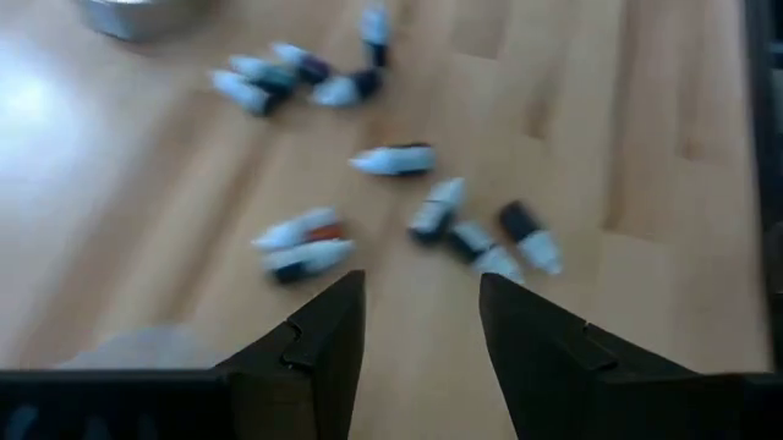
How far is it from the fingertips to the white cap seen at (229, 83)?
Something like 240 millimetres.
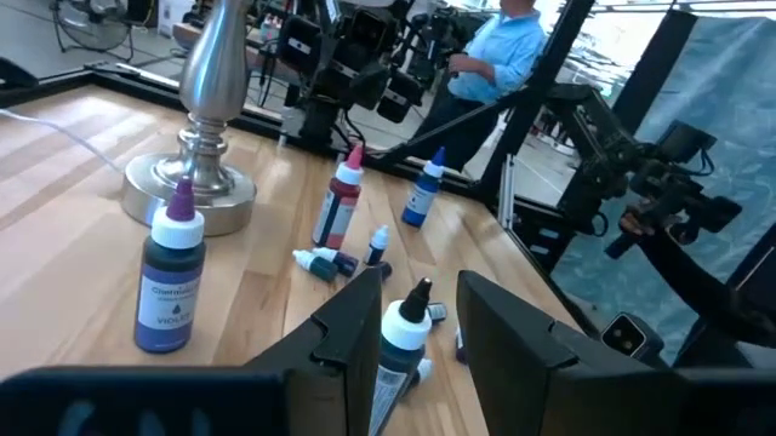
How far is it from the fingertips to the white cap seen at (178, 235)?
Something like 178 millimetres.
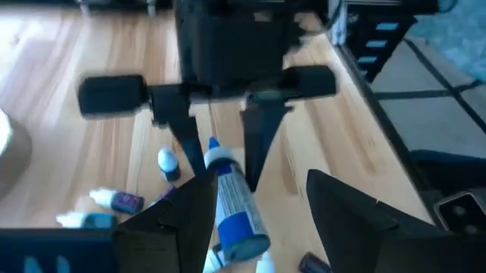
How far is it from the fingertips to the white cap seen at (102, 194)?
Something like 189 millimetres.
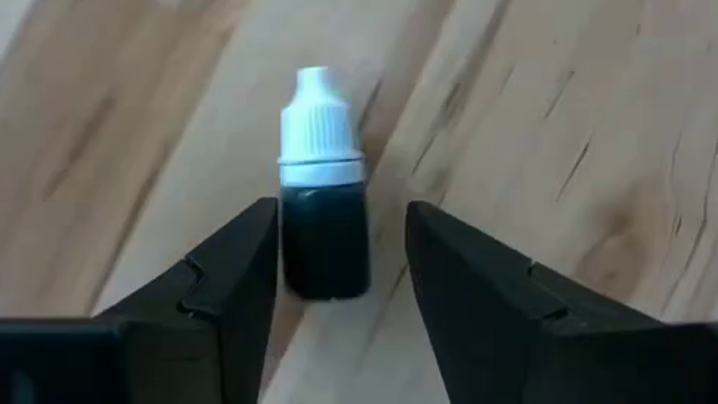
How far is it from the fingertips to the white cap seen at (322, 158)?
Something like 19 millimetres.
